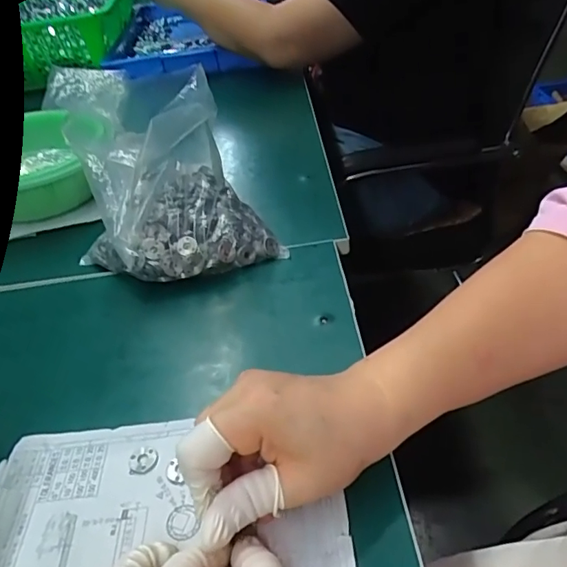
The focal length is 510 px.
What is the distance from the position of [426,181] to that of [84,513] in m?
0.748

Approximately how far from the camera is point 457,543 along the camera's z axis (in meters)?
0.986

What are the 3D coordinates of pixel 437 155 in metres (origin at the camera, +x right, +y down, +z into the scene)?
(0.248, -0.206, 0.817)

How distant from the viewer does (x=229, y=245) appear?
42.2 centimetres

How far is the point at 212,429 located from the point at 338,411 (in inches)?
2.41

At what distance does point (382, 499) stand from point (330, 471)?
0.043 meters

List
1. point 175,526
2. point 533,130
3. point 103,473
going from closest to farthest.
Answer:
point 175,526 → point 103,473 → point 533,130

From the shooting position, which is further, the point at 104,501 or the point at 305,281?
the point at 305,281

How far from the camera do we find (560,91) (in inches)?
67.84

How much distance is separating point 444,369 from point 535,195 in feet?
5.082

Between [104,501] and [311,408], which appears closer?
[311,408]

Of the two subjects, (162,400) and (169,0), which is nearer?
(162,400)

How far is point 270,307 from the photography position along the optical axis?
39.8 centimetres

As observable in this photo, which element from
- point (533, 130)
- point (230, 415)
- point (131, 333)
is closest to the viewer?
point (230, 415)

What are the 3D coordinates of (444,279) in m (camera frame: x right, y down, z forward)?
(0.324, -0.008, 1.027)

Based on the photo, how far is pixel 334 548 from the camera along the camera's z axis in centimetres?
25.6

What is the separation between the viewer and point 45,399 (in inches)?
13.79

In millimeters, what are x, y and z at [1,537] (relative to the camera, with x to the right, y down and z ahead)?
(-154, 139, 279)

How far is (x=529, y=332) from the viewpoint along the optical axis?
0.294m

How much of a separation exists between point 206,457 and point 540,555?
1.191 feet

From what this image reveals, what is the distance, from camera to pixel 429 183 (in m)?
0.876

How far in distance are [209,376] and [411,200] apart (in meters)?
0.652

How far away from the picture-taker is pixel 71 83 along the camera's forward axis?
736 mm
